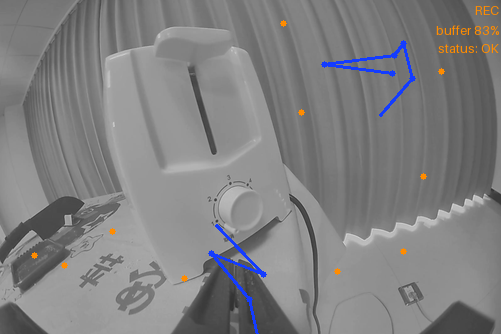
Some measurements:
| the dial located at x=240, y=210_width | 1.2 inches |
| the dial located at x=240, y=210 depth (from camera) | 4.0 inches |
